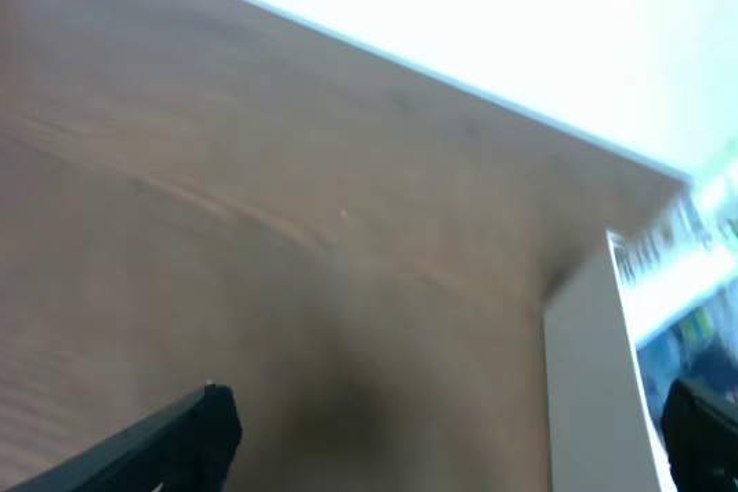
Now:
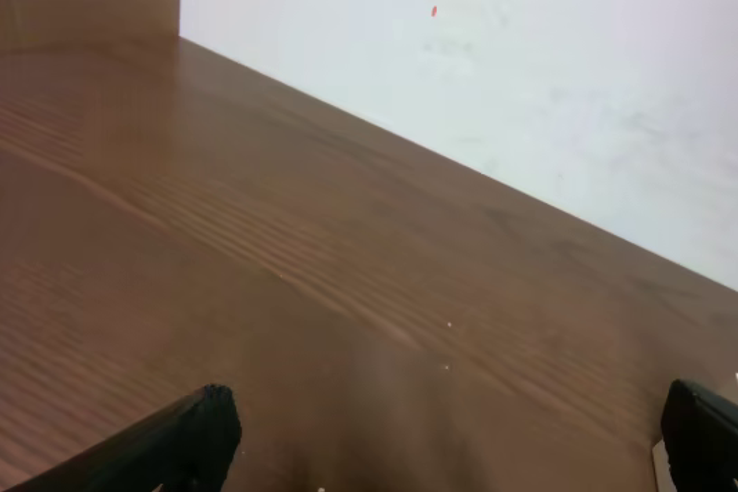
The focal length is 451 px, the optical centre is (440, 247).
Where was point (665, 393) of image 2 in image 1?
[560, 258]
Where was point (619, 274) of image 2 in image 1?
[526, 150]
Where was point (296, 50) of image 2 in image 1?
out of view
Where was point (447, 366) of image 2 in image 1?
[343, 256]
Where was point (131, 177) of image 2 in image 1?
out of view
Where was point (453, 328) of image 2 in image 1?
[350, 218]
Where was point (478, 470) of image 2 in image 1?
[374, 347]
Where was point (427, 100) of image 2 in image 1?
out of view
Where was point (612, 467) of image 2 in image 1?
[504, 329]
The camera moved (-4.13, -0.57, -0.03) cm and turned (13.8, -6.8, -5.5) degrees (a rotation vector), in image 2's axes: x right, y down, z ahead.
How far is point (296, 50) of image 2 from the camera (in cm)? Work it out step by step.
Same point in image 1: out of view, so can't triangulate
Depth by eye ≈ 59.5 cm
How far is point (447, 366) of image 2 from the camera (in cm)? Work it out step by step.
Same point in image 1: (343, 256)
Lens distortion: small
Without the rotation = (343, 256) rotated by (-13.8, 6.8, 5.5) degrees = (390, 359)
Disparity in x = 390 - 447 = -57 px
Pixels from centre = 390 - 440 = -50 px
Depth = (focal length * move right - pixels from centre * move ahead) / disparity = (451 * (-4.13) - (-50) * (-0.03)) / (-57) = (-1862.63 - 1.5) / (-57) = -1864.13 / (-57) = 32.7 cm
